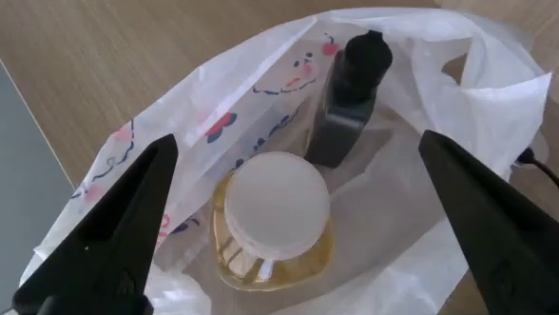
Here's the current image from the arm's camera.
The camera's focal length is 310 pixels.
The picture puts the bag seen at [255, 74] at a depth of 19.5 cm.
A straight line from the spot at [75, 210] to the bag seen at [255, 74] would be 13.5 cm long.
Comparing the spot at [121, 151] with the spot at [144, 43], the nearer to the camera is the spot at [121, 151].
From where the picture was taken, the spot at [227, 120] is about 21.7 cm away.
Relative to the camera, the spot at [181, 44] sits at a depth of 31.3 cm.
